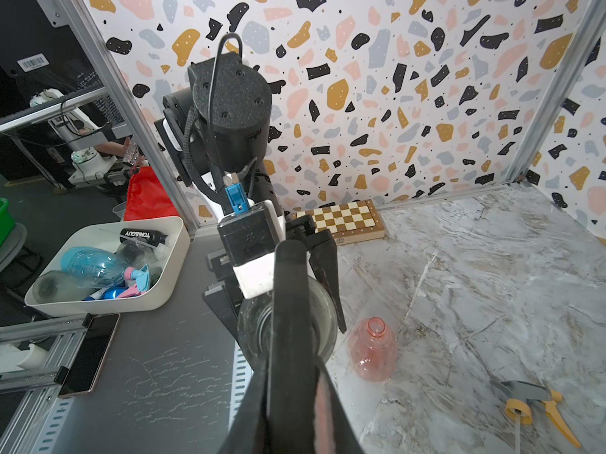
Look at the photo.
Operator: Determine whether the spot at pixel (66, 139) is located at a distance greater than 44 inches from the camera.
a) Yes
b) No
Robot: b
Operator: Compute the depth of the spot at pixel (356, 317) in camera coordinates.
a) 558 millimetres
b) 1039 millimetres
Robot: a
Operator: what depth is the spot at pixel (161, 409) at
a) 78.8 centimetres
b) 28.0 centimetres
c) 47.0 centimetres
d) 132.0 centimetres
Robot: c
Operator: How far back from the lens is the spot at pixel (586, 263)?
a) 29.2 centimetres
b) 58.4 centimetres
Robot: b
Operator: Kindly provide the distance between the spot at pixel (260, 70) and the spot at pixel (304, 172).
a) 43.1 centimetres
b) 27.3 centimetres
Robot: b
